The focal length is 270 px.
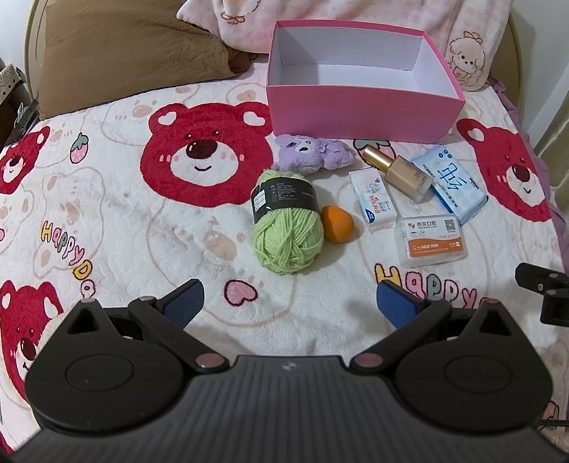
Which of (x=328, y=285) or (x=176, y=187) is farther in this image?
(x=176, y=187)

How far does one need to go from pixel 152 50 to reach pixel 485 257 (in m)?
0.689

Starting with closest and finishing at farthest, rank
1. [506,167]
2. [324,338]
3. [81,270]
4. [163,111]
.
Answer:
1. [324,338]
2. [81,270]
3. [506,167]
4. [163,111]

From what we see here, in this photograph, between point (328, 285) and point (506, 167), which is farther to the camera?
point (506, 167)

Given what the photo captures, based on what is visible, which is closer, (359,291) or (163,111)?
(359,291)

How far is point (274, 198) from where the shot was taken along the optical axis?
28.8 centimetres

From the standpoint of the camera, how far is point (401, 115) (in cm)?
33.3

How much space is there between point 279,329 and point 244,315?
0.041 meters

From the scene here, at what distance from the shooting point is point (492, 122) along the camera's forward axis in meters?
0.391

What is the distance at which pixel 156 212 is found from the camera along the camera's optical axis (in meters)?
0.360

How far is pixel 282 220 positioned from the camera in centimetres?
27.4

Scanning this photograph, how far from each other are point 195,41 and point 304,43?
211 mm

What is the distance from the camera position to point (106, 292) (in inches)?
11.92

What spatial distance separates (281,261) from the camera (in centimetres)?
27.7

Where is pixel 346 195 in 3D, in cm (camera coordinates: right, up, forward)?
(8.5, 4.8, 36.0)

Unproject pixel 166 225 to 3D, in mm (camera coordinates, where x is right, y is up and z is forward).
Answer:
(-163, 8, 350)

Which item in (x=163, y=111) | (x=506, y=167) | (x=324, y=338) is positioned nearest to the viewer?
(x=324, y=338)

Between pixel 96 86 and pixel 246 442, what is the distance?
0.691m

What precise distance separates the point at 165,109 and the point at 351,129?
345 mm

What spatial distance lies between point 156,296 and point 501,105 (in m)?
0.743

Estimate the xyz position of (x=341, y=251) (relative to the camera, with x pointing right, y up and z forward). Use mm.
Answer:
(69, -24, 327)

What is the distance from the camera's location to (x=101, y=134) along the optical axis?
0.434 metres

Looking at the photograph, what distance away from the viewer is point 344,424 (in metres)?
0.042
